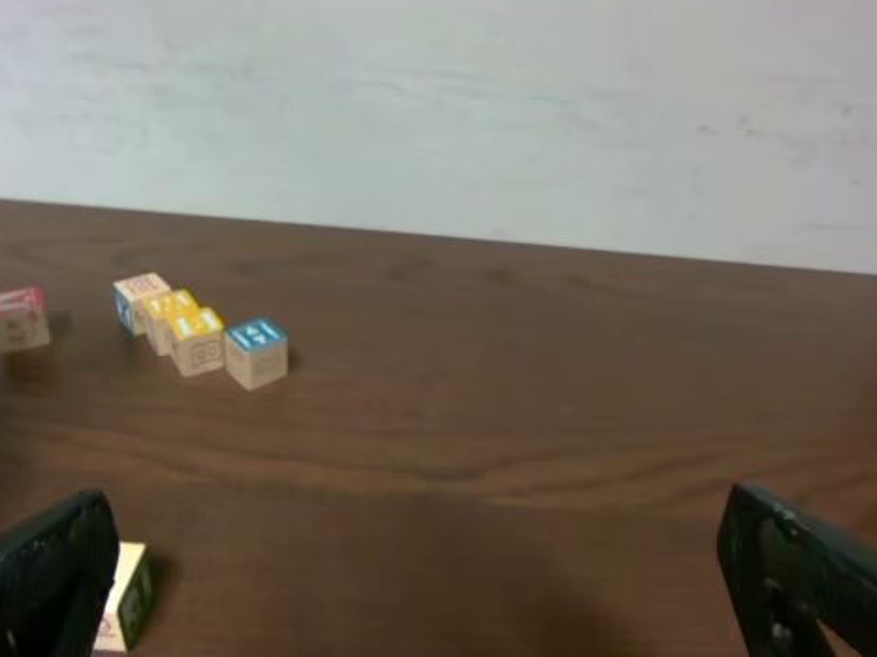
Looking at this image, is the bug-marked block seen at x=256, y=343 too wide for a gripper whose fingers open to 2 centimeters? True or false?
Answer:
True
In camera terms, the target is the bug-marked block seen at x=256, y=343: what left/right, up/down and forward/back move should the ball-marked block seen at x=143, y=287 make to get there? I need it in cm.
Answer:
right by 9.0 / down by 3.7 / back by 4.6
